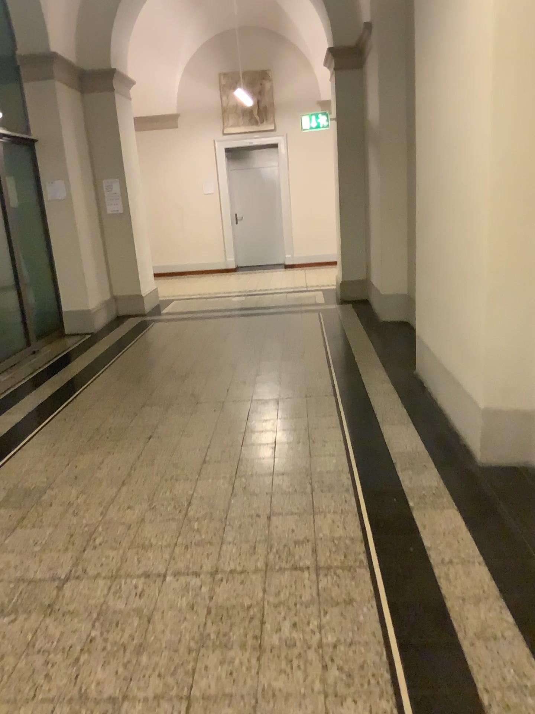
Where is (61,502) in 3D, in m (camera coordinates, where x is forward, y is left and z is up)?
(3.00, 1.04, -0.77)

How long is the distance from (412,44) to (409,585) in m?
3.67

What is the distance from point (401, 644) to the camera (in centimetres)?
190

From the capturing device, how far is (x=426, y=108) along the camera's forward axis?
150 inches

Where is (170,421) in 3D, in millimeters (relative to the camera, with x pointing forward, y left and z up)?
(3998, 650, -486)

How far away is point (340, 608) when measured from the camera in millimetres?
2088

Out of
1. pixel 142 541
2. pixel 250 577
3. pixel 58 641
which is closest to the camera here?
pixel 58 641

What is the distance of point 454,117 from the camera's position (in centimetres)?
313

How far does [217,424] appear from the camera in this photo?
3885 millimetres

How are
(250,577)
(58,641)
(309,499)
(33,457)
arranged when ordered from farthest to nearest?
(33,457)
(309,499)
(250,577)
(58,641)

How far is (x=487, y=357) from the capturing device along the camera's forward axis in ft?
9.59

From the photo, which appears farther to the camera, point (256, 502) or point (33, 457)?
point (33, 457)

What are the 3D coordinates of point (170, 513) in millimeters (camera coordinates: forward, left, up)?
(2809, 457, -778)

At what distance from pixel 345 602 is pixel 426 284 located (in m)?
2.58

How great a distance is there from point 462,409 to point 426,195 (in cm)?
149

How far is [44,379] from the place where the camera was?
16.4ft

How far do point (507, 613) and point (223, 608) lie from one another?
0.98 metres

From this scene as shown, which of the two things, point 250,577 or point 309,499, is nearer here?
point 250,577

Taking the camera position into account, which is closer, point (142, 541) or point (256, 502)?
point (142, 541)

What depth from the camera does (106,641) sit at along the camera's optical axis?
6.61 feet

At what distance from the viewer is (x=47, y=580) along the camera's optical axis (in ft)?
7.81

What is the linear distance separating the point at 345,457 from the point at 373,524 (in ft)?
2.24

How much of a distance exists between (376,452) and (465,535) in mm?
898
